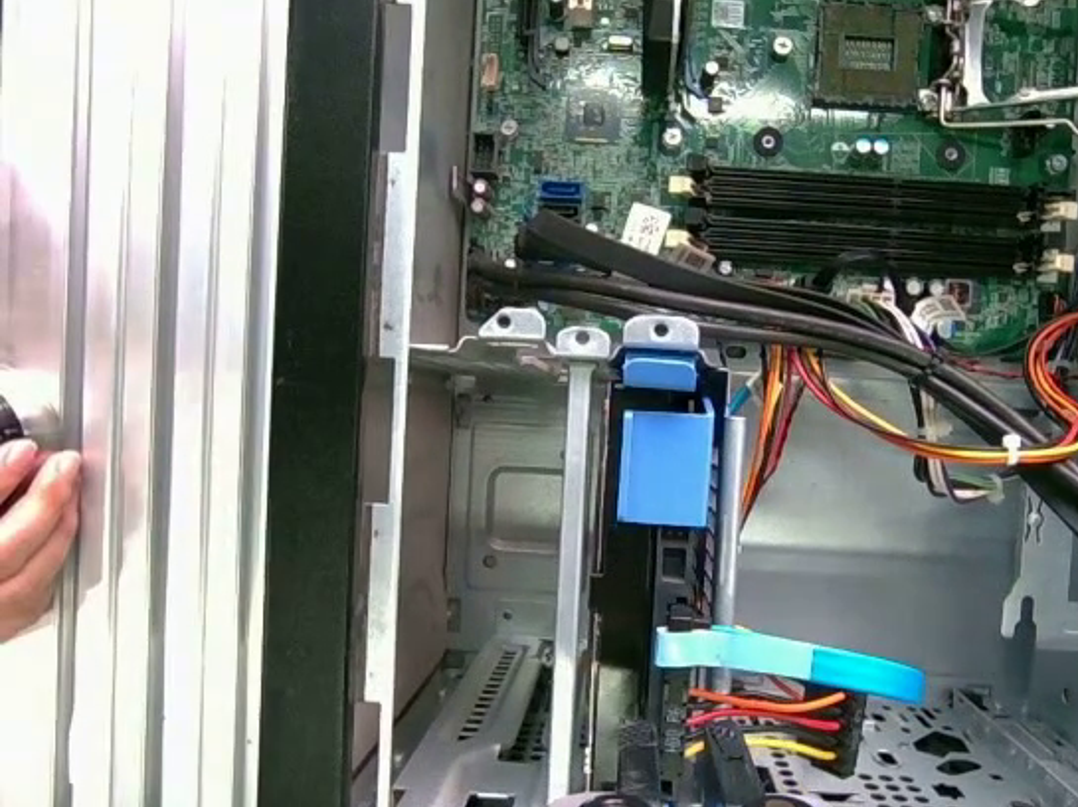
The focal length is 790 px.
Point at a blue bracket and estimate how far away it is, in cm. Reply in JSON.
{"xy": [718, 647], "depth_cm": 17.5}
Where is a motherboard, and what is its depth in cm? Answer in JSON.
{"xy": [722, 113], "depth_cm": 31.9}
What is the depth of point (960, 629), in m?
0.345
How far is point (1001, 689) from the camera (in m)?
0.344
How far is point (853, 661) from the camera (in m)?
0.174
